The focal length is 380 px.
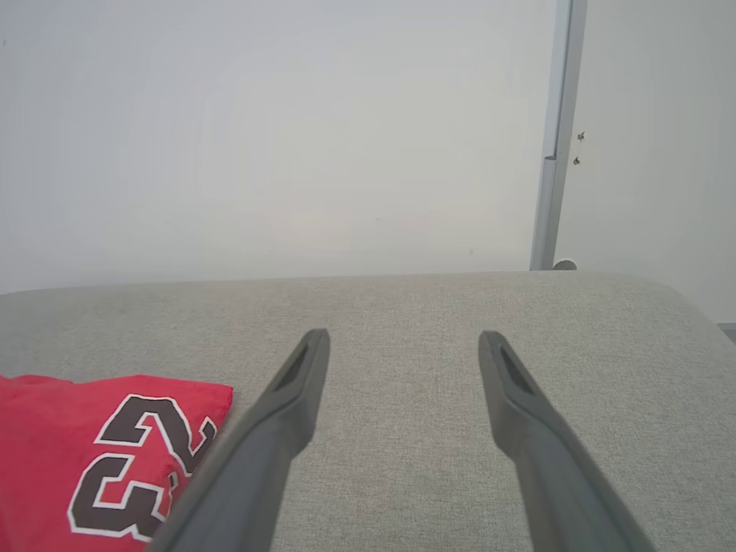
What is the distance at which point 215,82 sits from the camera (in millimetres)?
545

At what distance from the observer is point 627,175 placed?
0.612 m

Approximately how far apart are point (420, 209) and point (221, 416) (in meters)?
0.422

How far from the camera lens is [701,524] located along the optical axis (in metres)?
0.198

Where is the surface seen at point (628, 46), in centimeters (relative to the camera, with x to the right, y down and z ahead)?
(38.5, -34.2, 52.5)

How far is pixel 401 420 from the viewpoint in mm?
287

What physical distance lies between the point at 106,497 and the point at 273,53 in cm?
51.8

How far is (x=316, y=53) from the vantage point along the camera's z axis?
1.681 feet

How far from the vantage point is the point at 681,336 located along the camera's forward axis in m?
0.332

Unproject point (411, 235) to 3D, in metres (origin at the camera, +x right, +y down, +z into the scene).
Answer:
(0.073, -0.066, 0.629)

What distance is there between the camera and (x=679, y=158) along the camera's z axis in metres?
0.587

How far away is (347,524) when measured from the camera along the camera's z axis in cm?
23.4

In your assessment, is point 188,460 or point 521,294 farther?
point 521,294

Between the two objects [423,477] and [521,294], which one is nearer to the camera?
[423,477]

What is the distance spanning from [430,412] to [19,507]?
263mm

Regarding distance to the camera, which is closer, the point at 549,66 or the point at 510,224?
the point at 549,66

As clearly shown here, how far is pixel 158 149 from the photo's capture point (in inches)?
23.90

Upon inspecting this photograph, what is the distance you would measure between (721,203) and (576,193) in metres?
0.259

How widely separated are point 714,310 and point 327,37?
0.865 m

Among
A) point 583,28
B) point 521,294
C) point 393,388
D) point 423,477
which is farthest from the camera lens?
point 583,28

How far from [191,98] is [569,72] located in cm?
54.9

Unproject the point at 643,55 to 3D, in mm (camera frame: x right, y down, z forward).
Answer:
(412, -331, 528)

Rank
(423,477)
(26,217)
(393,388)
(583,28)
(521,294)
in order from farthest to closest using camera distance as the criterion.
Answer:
(26,217) > (583,28) > (521,294) > (393,388) > (423,477)
